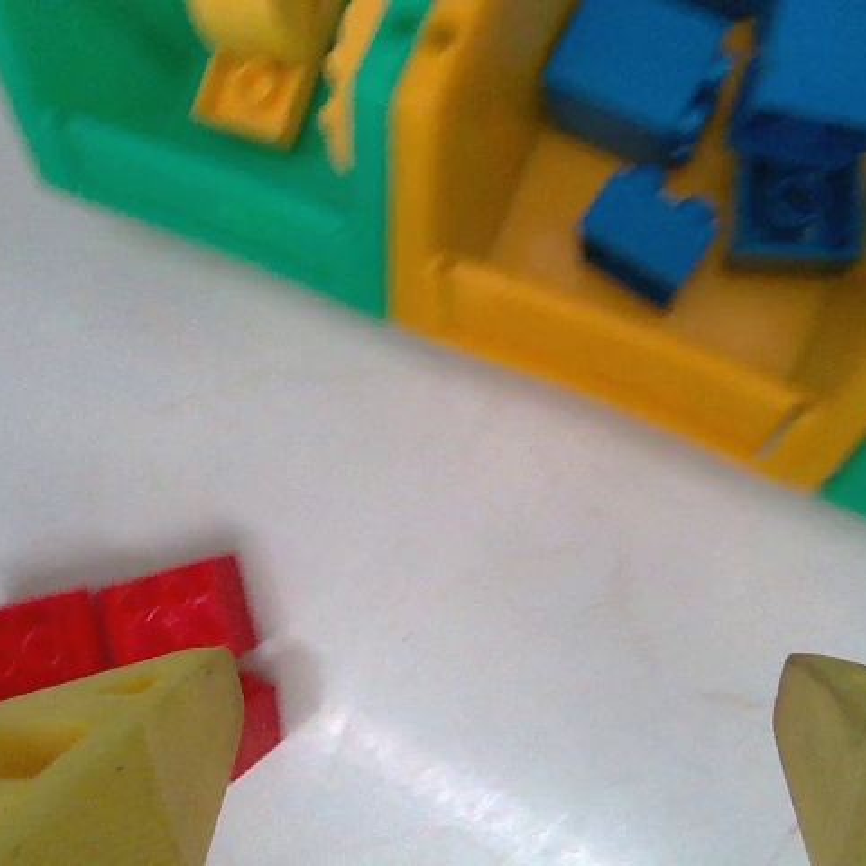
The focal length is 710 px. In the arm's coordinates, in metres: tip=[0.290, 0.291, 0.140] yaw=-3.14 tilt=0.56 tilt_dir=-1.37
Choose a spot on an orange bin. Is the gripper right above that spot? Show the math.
Orange bin: pixel (798, 365)
Where the gripper would land: (559, 577)
Error right in the picture ≈ 0.069 m
Error up in the picture ≈ 0.063 m
Picture right, in the arm's axes = (cos(yaw), sin(yaw)) = (cos(-3.14), sin(-3.14)) = (-1.000, -0.002)
Picture up, in the arm's axes = (-sin(yaw), cos(yaw)) = (0.002, -1.000)
Move = error right × picture right + error up × picture up = 0.069 × (-1.000, -0.002) + 0.063 × (0.002, -1.000) = (-0.069, -0.063) m
Target = tip + move = (0.290, 0.291) + (-0.069, -0.063) = (0.221, 0.228) m
Length of the move = √((-0.069)² + (-0.063)²) = 0.093 m
Lined up (within 0.02 m)? 0.093 ≥ 0.02, so no
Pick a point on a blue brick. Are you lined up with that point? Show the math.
Blue brick: pixel (644, 239)
Where the gripper would land: (559, 577)
Error right in the picture ≈ 0.024 m
Error up in the picture ≈ 0.091 m
Picture right, in the arm's axes = (cos(yaw), sin(yaw)) = (cos(-3.14), sin(-3.14)) = (-1.000, -0.002)
Picture up, in the arm's axes = (-sin(yaw), cos(yaw)) = (0.002, -1.000)
Move = error right × picture right + error up × picture up = 0.024 × (-1.000, -0.002) + 0.091 × (0.002, -1.000) = (-0.024, -0.091) m
Target = tip + move = (0.290, 0.291) + (-0.024, -0.091) = (0.266, 0.200) m
Length of the move = √((-0.024)² + (-0.091)²) = 0.094 m
Lined up (within 0.02 m)? 0.094 ≥ 0.02, so no
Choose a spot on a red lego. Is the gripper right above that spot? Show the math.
Red lego: pixel (188, 605)
Where the gripper would land: (559, 577)
Error right in the picture ≈ -0.110 m
Error up in the picture ≈ -0.009 m
Picture right, in the arm's axes = (cos(yaw), sin(yaw)) = (cos(-3.14), sin(-3.14)) = (-1.000, -0.002)
Picture up, in the arm's axes = (-sin(yaw), cos(yaw)) = (0.002, -1.000)
Move = error right × picture right + error up × picture up = -0.110 × (-1.000, -0.002) + (-0.009) × (0.002, -1.000) = (0.110, 0.009) m
Target = tip + move = (0.290, 0.291) + (0.110, 0.009) = (0.400, 0.300) m
Length of the move = √(0.110² + 0.009²) = 0.110 m
Lined up (within 0.02 m)? 0.110 ≥ 0.02, so no
